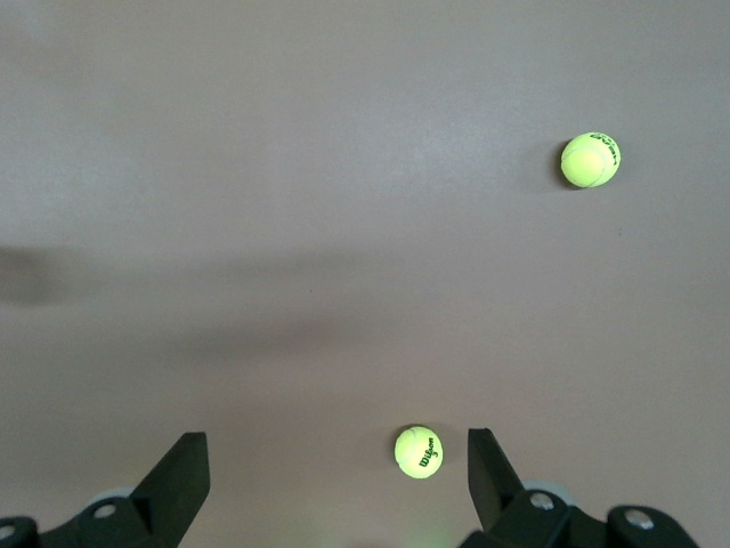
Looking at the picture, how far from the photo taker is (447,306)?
624 mm

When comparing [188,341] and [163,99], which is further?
[188,341]

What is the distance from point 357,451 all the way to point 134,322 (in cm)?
38.2

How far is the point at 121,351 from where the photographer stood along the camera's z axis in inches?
25.47

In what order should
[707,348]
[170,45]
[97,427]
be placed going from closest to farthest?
1. [170,45]
2. [707,348]
3. [97,427]

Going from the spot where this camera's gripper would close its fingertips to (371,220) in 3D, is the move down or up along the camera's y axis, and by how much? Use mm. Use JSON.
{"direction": "up", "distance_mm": 134}

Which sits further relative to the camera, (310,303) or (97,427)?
(97,427)

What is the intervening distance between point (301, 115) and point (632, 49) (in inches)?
16.89

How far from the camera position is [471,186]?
23.23 inches

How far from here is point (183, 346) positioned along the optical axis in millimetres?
644

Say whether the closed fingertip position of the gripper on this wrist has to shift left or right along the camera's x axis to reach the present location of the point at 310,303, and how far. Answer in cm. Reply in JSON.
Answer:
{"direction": "left", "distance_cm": 7.0}

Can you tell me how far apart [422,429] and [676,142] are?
0.519 metres

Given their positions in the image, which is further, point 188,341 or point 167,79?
point 188,341

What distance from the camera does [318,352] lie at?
64.1cm

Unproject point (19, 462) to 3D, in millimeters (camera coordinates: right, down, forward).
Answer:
(-545, 293, 686)

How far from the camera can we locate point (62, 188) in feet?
1.972

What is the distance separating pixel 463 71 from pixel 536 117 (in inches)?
4.41

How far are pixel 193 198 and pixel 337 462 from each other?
444 mm

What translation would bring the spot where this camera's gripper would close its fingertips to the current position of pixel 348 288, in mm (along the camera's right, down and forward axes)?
(-16, -42, 458)

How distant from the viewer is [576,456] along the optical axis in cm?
66.6

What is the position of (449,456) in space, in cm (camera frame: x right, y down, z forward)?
(12.5, 27.5, 67.1)

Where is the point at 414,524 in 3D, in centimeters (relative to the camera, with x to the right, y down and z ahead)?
(7.4, 39.5, 69.6)

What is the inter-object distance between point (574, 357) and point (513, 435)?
0.147 m

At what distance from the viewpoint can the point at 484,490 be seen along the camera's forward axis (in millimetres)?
131

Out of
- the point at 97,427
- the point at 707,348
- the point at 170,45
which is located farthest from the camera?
the point at 97,427

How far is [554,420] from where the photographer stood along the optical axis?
65.5 cm

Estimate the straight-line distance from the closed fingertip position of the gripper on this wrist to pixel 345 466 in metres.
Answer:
0.565
